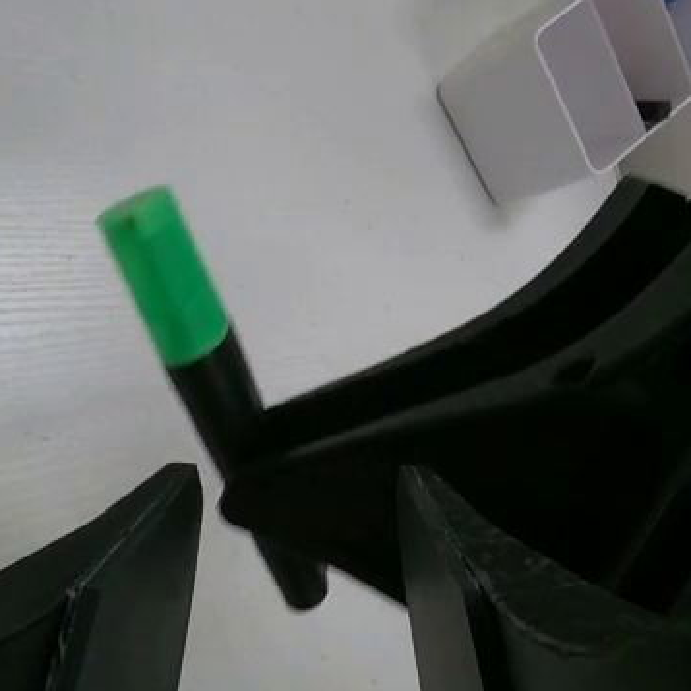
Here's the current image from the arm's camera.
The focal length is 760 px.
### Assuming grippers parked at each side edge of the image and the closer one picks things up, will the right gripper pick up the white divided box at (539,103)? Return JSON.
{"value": "yes"}

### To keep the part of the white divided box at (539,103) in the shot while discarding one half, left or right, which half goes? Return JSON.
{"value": "left"}

